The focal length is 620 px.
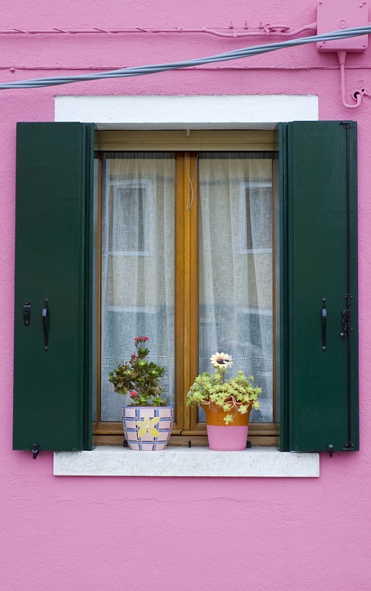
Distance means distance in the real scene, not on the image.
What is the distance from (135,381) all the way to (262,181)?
1.47 m

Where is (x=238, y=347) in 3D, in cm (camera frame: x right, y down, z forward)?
(33, 33, 389)

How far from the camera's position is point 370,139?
142 inches

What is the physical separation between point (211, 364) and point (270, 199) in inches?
43.4

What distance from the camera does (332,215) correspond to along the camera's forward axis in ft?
11.5

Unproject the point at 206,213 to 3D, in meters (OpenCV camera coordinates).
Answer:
(0.13, -0.52, 3.91)

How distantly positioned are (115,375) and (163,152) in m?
1.43

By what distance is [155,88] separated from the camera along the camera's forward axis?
3650mm

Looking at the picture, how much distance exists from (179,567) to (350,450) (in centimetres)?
115

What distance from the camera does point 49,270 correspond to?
11.6 feet

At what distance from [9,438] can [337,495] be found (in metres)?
1.89

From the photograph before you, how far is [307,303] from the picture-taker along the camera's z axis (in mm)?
3494

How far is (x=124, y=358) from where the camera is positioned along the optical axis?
389 cm

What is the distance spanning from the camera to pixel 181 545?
345cm

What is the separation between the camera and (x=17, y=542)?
11.4 ft

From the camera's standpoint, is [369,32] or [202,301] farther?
[202,301]

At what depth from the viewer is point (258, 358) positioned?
3875 mm

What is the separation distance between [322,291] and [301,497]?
1.16 metres

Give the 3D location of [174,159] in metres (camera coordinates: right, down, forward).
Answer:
(-0.07, -0.86, 3.92)
